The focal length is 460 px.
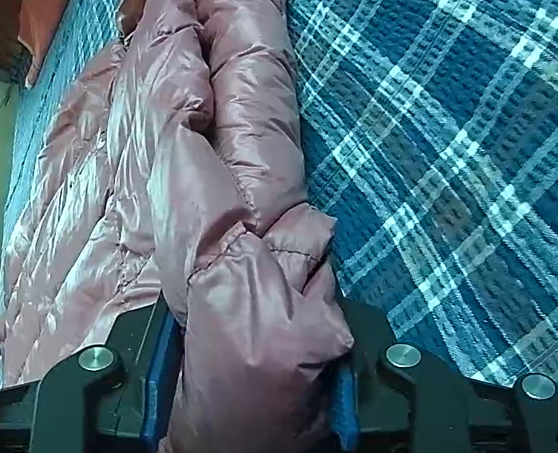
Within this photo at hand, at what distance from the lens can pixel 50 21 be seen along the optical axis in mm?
1337

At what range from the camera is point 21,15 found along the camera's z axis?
5.316 feet

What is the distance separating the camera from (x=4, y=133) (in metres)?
2.197

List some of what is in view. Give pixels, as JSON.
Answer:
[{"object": "jacket", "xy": [169, 135]}]

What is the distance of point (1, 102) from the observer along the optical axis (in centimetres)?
182.8
